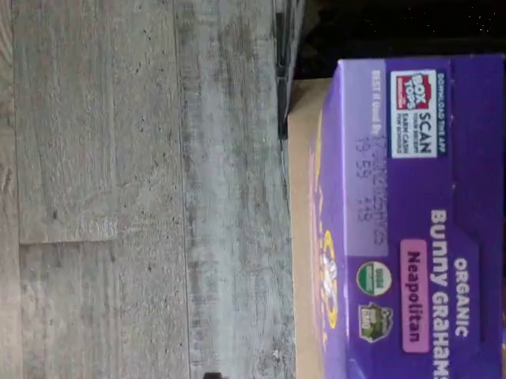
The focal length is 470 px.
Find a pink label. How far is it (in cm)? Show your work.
Pixel: (413, 249)
Opposite edges: (413, 239), (416, 352)
Size in pixels = √((416 - 413)² + (352 - 239)²) = 113 px
Real size ≈ 3.1 cm
Distance from the camera = focal length × real size / size in pixels = 470 × 3.1 / 113 = 12.9 cm
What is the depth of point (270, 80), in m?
0.414
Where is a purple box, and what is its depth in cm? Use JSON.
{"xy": [406, 165], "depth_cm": 13.5}
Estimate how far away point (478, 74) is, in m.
0.135
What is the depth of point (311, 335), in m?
0.338
